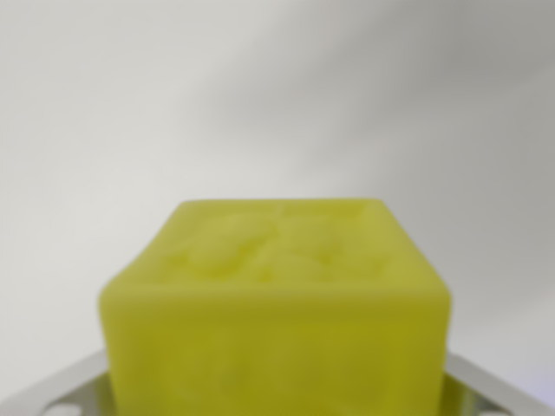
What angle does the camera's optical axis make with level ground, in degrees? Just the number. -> 73
